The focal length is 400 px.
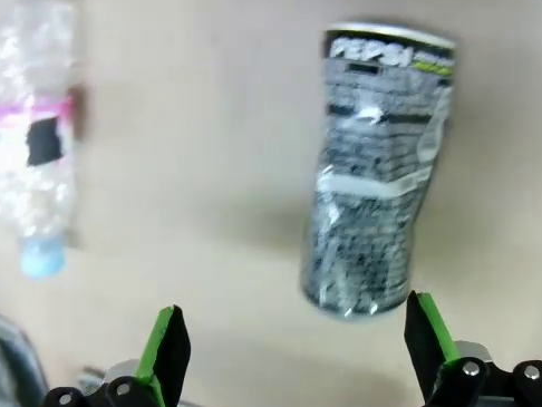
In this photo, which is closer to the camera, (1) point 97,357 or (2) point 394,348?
(2) point 394,348

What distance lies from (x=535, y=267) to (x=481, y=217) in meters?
0.042

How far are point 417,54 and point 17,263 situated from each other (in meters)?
0.341

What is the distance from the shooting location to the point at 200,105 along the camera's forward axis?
203mm

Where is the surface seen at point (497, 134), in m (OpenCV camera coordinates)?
(0.102, -0.032, 0.162)

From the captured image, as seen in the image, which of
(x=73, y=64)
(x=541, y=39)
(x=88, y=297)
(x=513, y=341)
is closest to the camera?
(x=541, y=39)

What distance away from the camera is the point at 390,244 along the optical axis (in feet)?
0.491

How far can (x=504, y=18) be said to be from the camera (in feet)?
0.471

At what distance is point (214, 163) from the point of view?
0.211 m

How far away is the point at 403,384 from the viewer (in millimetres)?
221

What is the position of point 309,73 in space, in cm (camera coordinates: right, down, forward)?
(1.7, -6.0, 18.1)

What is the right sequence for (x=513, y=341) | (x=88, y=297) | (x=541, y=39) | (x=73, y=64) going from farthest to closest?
(x=88, y=297), (x=73, y=64), (x=513, y=341), (x=541, y=39)

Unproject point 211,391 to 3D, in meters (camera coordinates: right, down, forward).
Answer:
(-0.045, 0.139, 0.275)

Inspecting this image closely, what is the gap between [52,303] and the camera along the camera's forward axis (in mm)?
304

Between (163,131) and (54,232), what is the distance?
10.5 cm

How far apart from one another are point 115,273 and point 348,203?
188 mm

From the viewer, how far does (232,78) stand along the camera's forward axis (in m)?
0.193

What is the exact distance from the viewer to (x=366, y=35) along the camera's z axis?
0.122 metres

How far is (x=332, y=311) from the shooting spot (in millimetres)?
159

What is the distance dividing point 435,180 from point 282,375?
6.17 inches

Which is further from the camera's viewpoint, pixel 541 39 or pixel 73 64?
pixel 73 64

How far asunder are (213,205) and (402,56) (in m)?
0.132

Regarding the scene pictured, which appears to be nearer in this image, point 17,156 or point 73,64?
point 17,156
